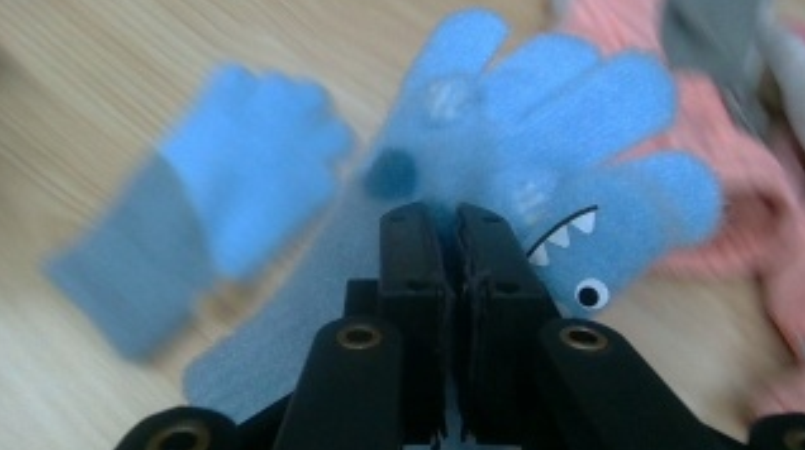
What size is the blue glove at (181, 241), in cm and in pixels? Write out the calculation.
Actual span ≈ 13.3 cm
Opposite edges: (104, 330), (317, 86)
Span in pixels = √((317 − 104)² + (330 − 86)²) = 324 px
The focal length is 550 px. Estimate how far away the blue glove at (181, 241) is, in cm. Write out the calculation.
Distance from the camera = focal length × actual span / span in pixels = 550 × 13.3 / 324 = 22.6 cm
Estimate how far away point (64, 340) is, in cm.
20.7
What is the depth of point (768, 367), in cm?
20.8
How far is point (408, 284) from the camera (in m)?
0.079
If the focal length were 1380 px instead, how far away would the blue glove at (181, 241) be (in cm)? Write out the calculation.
Distance from the camera = focal length × actual span / span in pixels = 1380 × 13.3 / 324 = 56.6 cm
